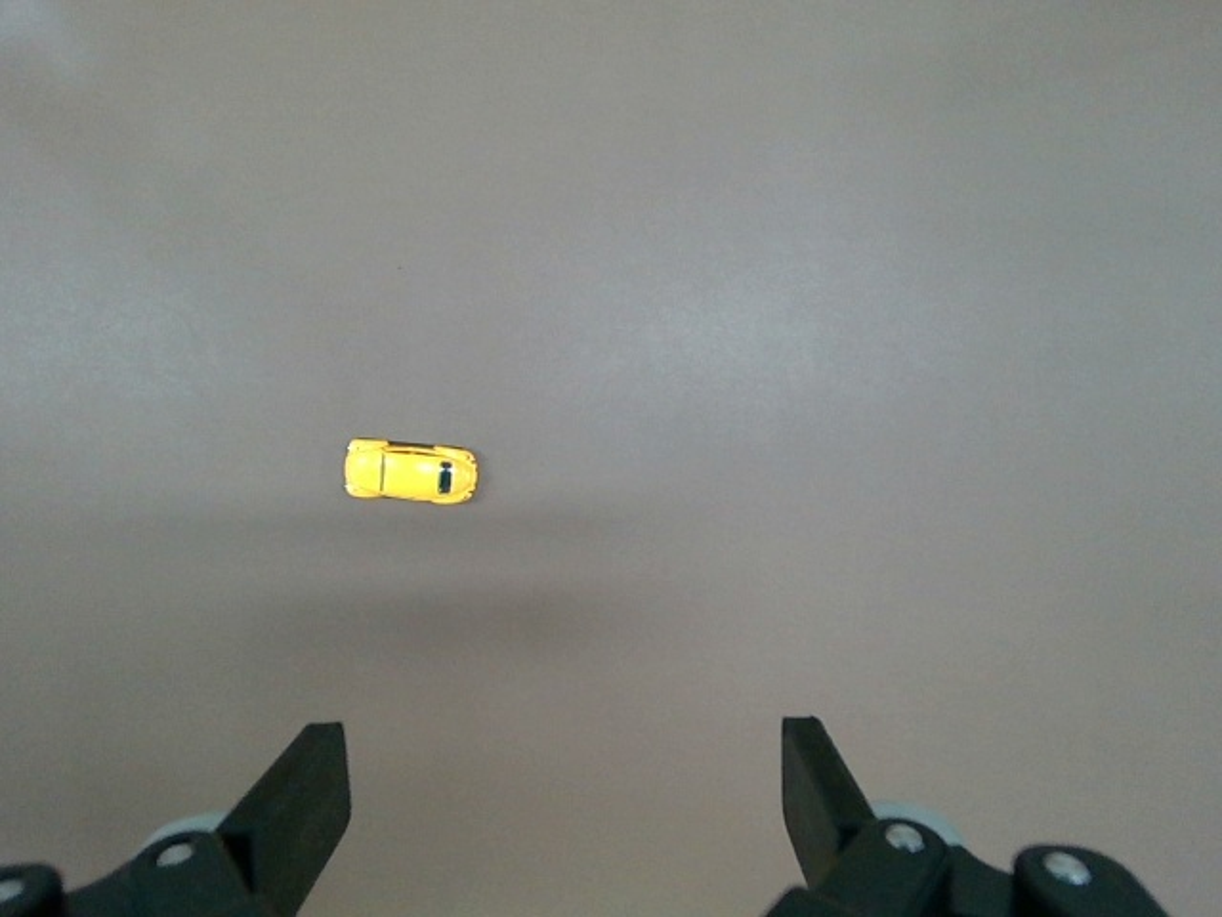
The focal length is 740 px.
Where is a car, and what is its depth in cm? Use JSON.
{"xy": [411, 470], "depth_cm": 57.5}
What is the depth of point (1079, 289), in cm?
59.6
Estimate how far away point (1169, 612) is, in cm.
61.5
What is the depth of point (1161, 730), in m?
0.623
